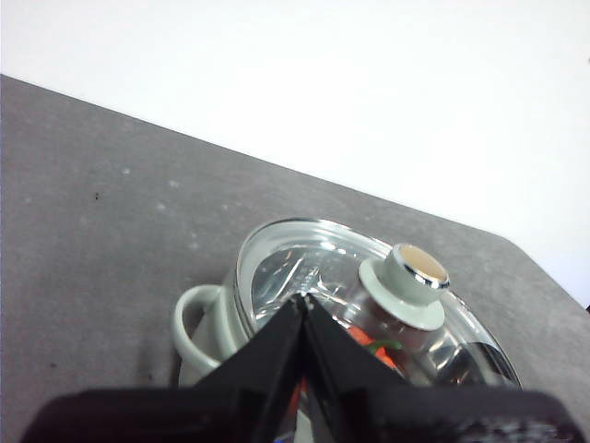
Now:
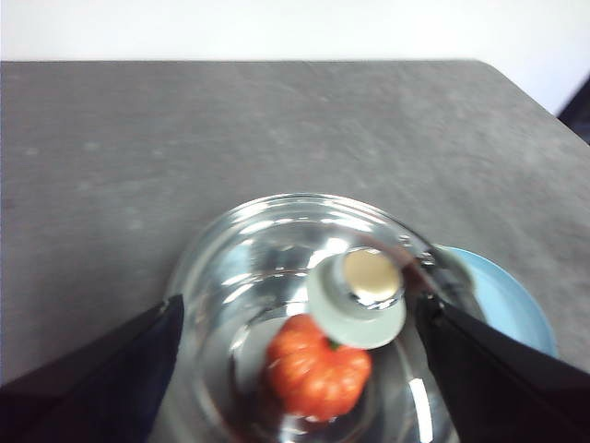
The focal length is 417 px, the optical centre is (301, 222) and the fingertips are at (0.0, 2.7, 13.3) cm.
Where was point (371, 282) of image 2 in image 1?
[423, 267]
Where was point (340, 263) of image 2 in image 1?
[397, 248]
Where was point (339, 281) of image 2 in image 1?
[398, 258]
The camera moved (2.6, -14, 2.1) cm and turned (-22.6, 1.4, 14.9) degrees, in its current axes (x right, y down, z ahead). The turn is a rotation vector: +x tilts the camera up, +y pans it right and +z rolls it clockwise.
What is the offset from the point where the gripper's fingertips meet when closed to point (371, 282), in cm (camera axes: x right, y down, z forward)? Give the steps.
In image 1: (423, 267)
Lens distortion: small
Without the rotation = (423, 267) rotated by (22.6, -1.4, -14.9) degrees = (404, 67)
Shift in y = 67 - 282 = -215 px
Pixels from centre = 67 - 222 = -155 px
Depth = (focal length × move down - pixels from centre × move ahead) / shift = (417 × (-14) - (-155) × 2.1) / (-215) = (-5838 - (-325.5)) / (-215) = -5512.5 / (-215) = 25.6 cm
Right of the camera = (x - centre x) × depth / focal length = (371 - 301) × 25.6 / 417 = 4.3 cm
Down from the camera = (y - centre y) × depth / focal length = (282 - 222) × 25.6 / 417 = 3.7 cm
Offset = (right, down, depth) - fingertips = (4.3, 3.7, 25.6) - (0.0, 2.7, 13.3) = (4.3, 1.0, 12.3) cm
Is that point where the fingertips would close? no
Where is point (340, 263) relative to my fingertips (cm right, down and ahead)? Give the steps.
In image 1: (397, 248)
Lens distortion: small
Without the rotation = (397, 248) rotated by (22.6, -1.4, -14.9) degrees = (374, 54)
Shift in y = 54 - 263 = -209 px
Pixels from centre = 54 - 222 = -168 px
Depth = (focal length × move down - pixels from centre × move ahead) / shift = (417 × (-14) - (-168) × 2.1) / (-209) = (-5838 - (-352.8)) / (-209) = -5485.2 / (-209) = 26.2 cm
Right of the camera = (x - centre x) × depth / focal length = (340 - 301) × 26.2 / 417 = 2.5 cm
Down from the camera = (y - centre y) × depth / focal length = (263 - 222) × 26.2 / 417 = 2.6 cm
Offset = (right, down, depth) - fingertips = (2.5, 2.6, 26.2) - (0.0, 2.7, 13.3) = (2.5, -0.1, 12.9) cm
Is that point where the fingertips would close? no
